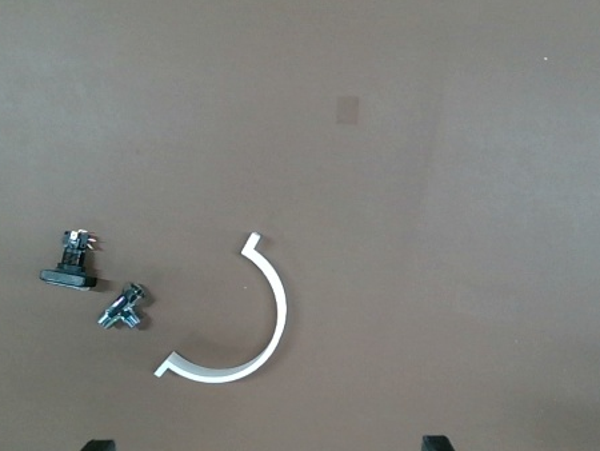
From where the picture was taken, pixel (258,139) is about 0.567 metres away.
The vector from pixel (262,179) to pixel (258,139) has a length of 0.043 metres.
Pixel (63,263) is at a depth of 0.572 metres.
